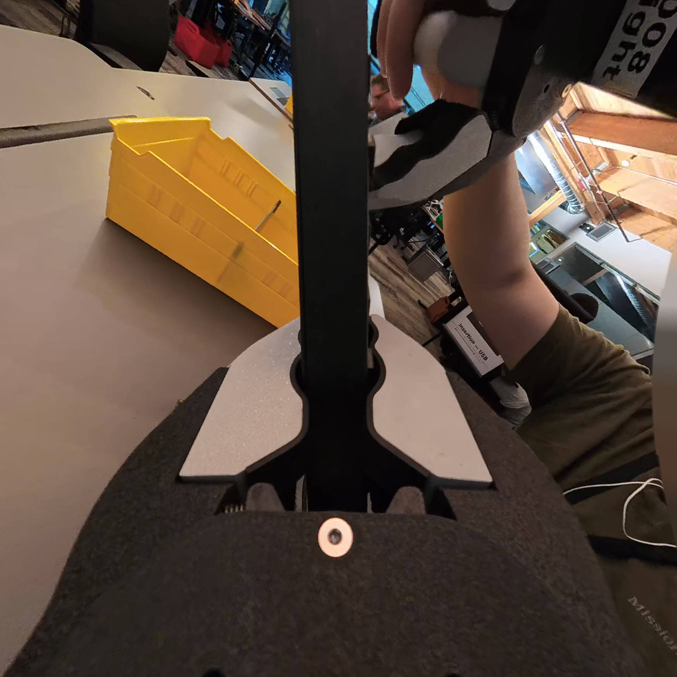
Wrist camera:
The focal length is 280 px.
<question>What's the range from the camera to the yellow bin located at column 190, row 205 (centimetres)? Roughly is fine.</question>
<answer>Around 29 centimetres</answer>
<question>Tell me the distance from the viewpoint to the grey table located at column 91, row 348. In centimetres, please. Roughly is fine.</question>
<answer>Around 23 centimetres</answer>
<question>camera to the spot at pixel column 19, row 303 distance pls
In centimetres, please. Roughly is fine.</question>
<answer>Around 21 centimetres</answer>
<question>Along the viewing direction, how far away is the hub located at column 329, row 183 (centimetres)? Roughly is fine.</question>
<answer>Around 8 centimetres</answer>
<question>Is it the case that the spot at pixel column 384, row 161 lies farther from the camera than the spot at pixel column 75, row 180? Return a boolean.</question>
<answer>False</answer>
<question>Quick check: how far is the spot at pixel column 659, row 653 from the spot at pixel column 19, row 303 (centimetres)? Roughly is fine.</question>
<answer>Around 59 centimetres</answer>
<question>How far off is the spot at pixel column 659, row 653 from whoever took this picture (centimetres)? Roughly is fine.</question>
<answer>Around 24 centimetres</answer>
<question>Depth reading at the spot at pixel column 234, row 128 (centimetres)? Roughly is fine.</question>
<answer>Around 89 centimetres</answer>
